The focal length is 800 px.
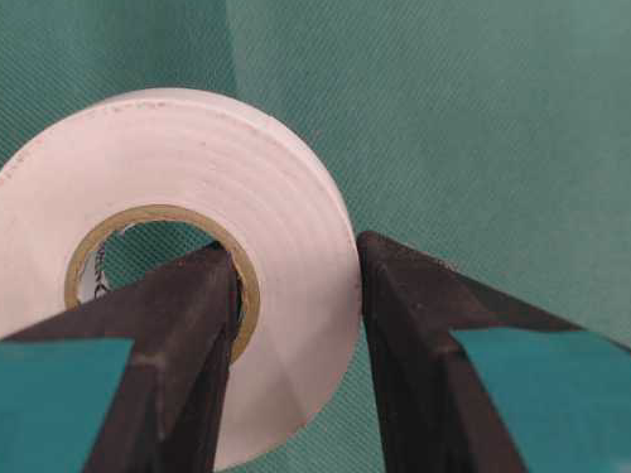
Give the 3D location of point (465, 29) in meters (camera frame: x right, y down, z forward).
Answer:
(0.041, -0.057, 0.224)

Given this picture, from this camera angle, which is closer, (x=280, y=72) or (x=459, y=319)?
(x=459, y=319)

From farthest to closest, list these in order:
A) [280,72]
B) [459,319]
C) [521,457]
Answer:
[280,72] → [459,319] → [521,457]

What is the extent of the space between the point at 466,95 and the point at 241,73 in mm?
62

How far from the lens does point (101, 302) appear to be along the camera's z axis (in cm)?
10.6

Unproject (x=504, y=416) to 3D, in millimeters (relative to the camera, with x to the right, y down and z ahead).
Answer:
(18, 17, 77)

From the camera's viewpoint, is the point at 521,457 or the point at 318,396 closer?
the point at 521,457

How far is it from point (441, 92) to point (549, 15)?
3.8 cm

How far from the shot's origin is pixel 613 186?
228 mm

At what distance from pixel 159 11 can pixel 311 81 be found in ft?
0.148

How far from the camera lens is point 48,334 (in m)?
0.094

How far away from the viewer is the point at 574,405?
0.077 metres

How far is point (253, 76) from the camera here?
0.713ft

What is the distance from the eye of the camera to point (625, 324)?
0.749 feet

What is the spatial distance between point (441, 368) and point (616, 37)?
171mm

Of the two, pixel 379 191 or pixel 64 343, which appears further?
pixel 379 191

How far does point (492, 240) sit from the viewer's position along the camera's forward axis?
225mm

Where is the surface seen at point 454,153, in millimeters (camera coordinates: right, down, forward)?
(38, -23, 224)

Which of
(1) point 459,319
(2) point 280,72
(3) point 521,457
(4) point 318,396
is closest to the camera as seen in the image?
(3) point 521,457

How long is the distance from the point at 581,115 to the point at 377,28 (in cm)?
6.2

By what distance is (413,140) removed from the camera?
22.2 centimetres

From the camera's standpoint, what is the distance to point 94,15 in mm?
213
